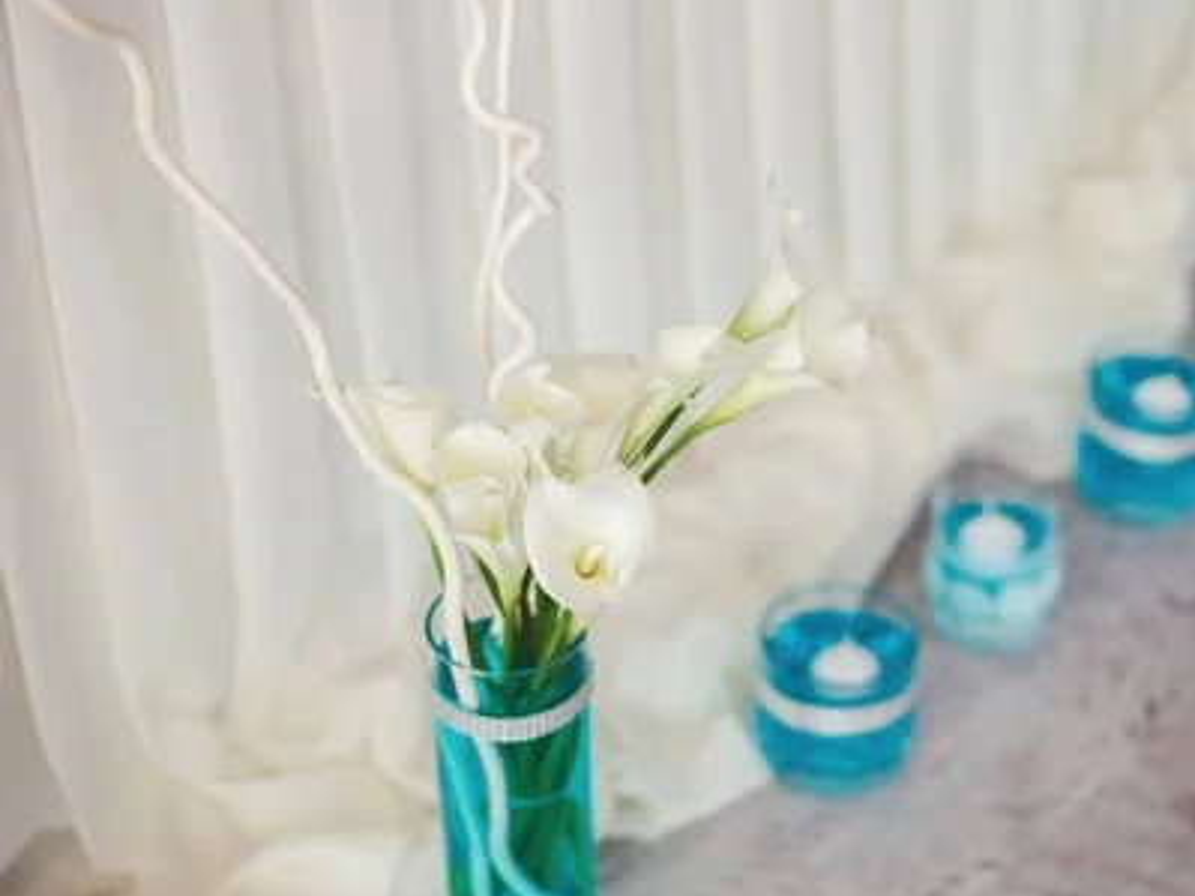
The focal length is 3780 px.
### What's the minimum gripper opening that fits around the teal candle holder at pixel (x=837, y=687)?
~0.3 feet

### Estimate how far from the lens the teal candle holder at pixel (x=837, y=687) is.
~7.6 feet

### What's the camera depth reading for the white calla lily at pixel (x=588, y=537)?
~6.2 feet

